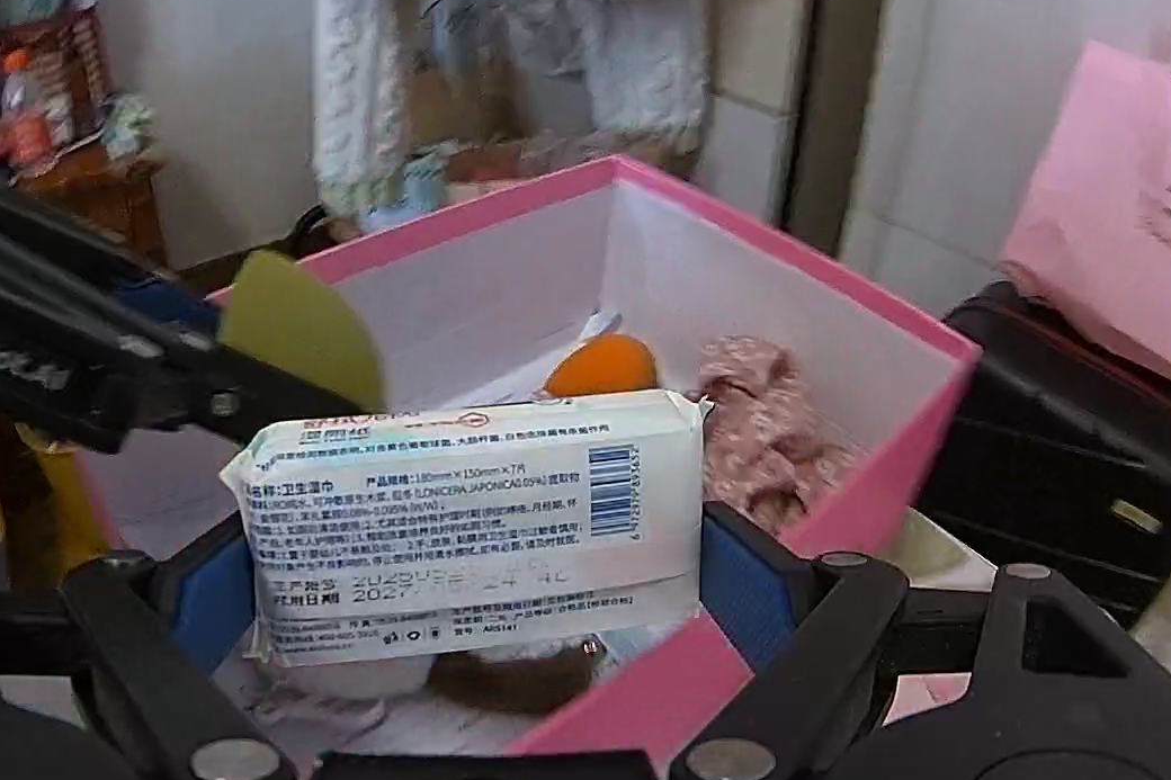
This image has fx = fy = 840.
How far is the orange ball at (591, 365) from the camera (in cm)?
40.3
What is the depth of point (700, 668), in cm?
21.7
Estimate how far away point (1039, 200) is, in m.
0.669
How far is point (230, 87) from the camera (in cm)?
146.4
